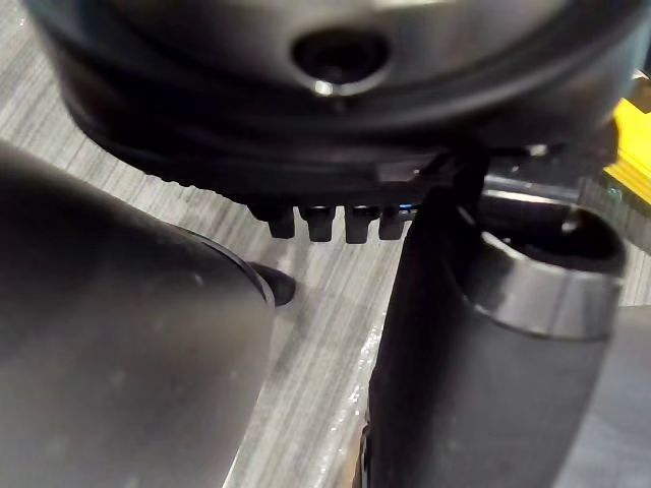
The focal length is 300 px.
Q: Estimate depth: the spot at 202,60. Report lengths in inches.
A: 1.6
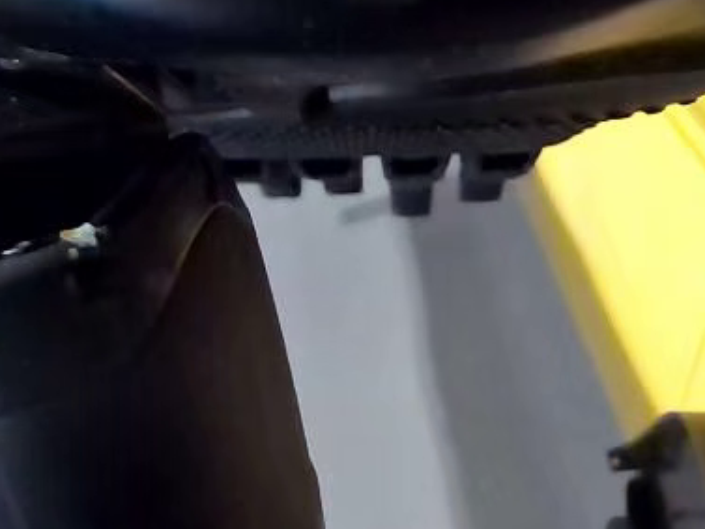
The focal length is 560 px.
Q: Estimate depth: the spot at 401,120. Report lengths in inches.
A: 2.9
